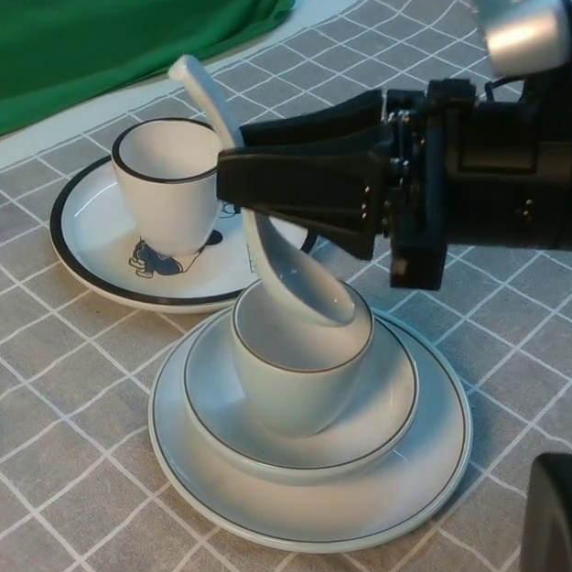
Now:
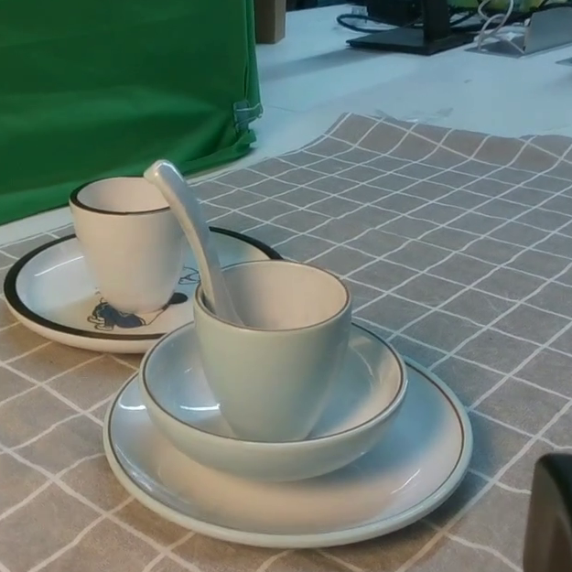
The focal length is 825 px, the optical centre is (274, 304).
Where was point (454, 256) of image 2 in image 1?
hidden
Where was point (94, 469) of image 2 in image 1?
[140, 446]
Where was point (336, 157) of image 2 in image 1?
[377, 29]
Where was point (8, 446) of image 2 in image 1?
[65, 412]
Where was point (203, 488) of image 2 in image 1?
[234, 479]
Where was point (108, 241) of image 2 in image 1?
[148, 202]
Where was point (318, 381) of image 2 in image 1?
[339, 398]
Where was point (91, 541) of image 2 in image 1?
[140, 522]
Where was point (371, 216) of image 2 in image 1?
hidden
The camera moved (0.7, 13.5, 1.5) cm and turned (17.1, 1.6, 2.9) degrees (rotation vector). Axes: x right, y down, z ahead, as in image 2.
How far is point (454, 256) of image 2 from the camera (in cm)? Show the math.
Same point in image 1: hidden, so can't triangulate
Depth by eye ≈ 65.8 cm
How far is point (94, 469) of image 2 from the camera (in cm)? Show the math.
Same point in image 1: (140, 446)
Lens distortion: small
Without the rotation = (140, 446) rotated by (-17.1, -1.6, -2.9) degrees = (115, 732)
Parallax in y = 732 − 469 = 263 px
Pixels from centre = 732 − 304 = 428 px
Depth = (focal length × move down − pixels from centre × move ahead) ÷ parallax = (825 × 13.5 − 428 × 1.5) ÷ 263 = (11137.5 − 642) ÷ 263 = 10495.5 ÷ 263 = 39.9 cm
